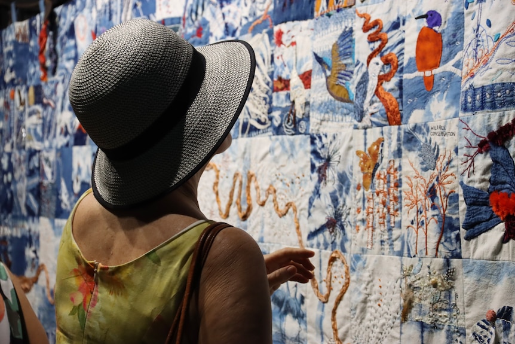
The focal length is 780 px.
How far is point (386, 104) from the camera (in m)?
1.810
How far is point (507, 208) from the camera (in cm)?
159.5
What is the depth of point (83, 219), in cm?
134.4
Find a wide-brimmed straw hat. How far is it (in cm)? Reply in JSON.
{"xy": [156, 106], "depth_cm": 124.7}
